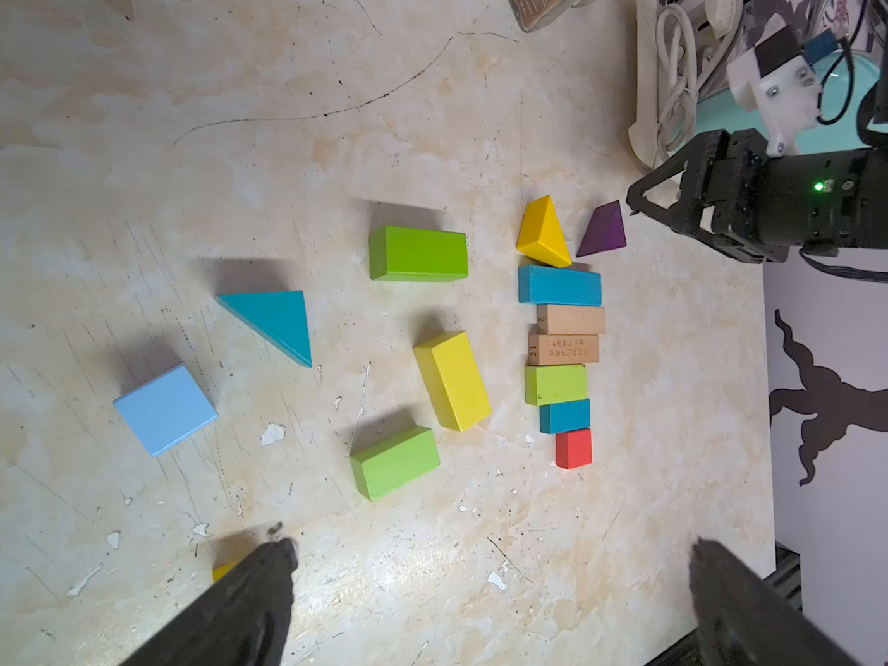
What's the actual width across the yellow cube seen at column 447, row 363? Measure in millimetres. 37 mm
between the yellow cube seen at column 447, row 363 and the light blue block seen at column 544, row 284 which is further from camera the light blue block
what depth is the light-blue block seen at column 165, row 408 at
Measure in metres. 0.196 m
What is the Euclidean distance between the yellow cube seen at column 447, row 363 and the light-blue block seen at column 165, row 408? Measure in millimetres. 153 mm
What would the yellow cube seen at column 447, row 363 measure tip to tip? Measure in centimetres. 6.3 cm
